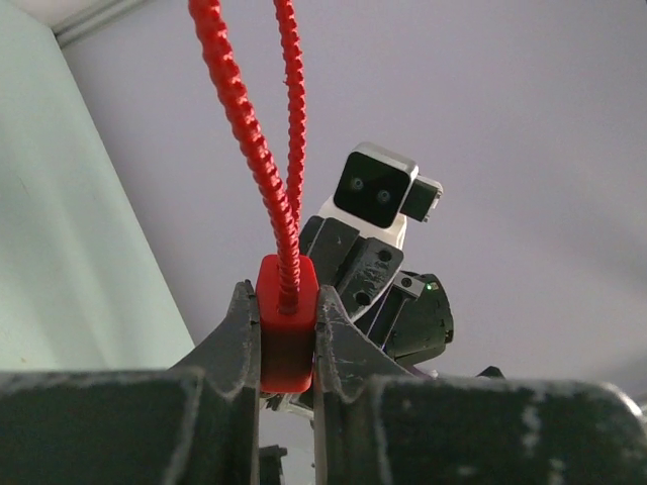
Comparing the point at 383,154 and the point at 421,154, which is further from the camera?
the point at 421,154

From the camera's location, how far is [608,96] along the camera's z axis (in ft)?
2.467

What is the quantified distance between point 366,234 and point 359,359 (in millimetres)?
192

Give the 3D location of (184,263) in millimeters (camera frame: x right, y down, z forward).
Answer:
(-259, 39, 795)

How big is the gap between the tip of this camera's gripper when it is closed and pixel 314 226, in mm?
118

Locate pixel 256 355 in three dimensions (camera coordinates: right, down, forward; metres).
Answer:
(-0.014, 0.023, 0.087)

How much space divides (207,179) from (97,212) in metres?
0.212

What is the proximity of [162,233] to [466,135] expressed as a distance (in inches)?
22.49

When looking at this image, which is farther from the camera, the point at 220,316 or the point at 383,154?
the point at 220,316

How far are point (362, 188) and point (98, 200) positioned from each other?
1.741 ft

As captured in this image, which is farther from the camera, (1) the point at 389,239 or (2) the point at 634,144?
(2) the point at 634,144

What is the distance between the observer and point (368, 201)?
276 millimetres

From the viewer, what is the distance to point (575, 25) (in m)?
0.747

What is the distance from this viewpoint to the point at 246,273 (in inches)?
31.31

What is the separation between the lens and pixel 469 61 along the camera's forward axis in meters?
0.757

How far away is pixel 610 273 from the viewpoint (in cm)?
77.0

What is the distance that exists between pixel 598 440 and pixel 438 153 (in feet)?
2.547

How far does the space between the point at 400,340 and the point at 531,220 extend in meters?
0.560

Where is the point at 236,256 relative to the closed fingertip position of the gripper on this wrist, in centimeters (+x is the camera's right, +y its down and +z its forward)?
(-15.2, 0.6, 64.5)

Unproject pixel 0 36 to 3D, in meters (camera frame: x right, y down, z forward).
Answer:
(-0.446, -0.284, 0.571)

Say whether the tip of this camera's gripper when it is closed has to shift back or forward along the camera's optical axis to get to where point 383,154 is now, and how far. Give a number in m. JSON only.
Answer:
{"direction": "forward", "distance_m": 0.126}

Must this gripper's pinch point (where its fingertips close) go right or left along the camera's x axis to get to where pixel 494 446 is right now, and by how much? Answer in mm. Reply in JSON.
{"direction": "right", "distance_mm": 22}

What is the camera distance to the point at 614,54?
74.7 centimetres

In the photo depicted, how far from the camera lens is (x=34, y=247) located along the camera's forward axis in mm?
475

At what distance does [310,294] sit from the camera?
0.402 feet
